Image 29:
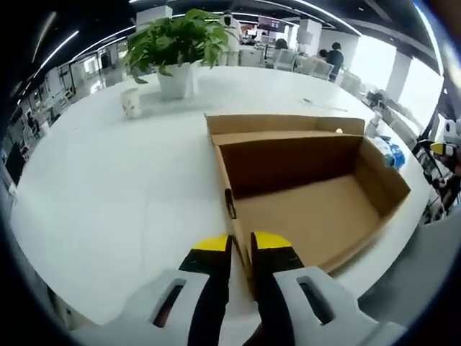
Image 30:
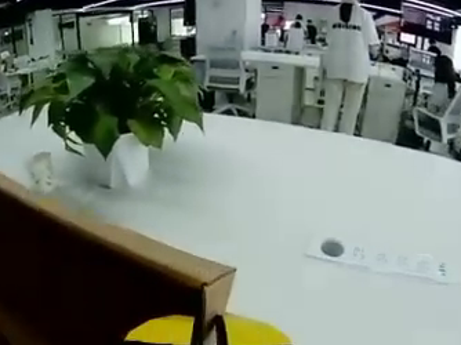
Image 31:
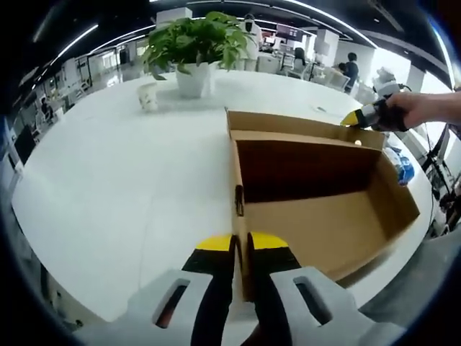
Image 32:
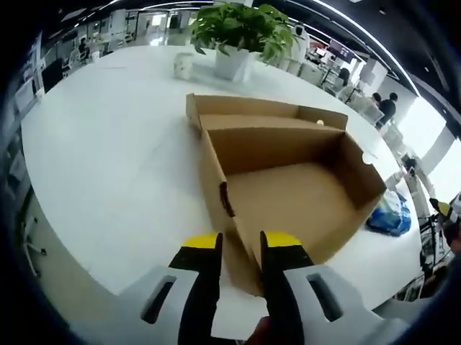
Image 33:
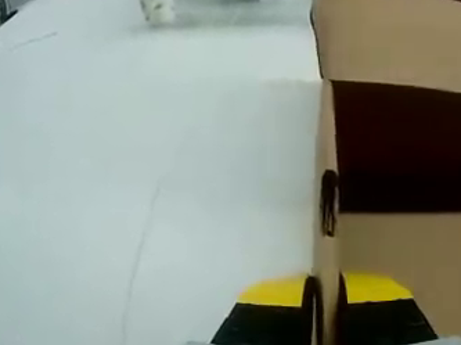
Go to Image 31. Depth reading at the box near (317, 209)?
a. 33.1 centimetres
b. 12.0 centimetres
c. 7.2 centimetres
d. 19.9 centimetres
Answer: d
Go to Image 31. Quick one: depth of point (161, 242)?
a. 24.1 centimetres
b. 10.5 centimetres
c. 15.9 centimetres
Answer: c
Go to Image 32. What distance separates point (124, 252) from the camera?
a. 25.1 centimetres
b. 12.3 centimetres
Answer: b
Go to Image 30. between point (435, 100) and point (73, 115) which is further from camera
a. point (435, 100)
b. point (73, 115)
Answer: a
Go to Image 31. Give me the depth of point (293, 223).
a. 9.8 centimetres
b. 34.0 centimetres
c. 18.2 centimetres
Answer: c
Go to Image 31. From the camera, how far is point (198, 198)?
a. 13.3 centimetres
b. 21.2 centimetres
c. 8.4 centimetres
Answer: b
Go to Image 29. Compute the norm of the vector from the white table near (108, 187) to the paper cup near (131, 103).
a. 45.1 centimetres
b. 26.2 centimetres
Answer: b
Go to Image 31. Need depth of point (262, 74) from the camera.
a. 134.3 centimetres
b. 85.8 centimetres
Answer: b
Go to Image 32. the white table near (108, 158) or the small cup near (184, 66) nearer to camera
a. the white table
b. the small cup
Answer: a
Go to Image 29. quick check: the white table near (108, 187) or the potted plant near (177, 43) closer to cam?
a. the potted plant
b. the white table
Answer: b
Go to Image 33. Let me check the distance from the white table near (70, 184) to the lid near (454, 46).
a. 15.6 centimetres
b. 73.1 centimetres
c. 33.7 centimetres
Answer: c
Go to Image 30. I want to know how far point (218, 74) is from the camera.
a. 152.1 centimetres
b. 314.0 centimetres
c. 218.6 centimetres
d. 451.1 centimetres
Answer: b
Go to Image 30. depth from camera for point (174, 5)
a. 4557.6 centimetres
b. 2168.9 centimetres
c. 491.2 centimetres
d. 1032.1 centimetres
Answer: c
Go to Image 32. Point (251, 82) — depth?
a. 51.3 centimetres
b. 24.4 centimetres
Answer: a
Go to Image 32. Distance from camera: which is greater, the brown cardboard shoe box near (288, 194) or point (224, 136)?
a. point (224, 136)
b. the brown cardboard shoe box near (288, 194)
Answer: b
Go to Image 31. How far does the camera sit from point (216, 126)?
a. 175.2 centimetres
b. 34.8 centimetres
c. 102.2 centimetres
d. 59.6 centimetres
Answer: b
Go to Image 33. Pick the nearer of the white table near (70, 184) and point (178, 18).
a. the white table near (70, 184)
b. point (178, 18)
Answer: a
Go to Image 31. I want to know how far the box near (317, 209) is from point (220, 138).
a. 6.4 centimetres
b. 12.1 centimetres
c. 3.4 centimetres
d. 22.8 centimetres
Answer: d
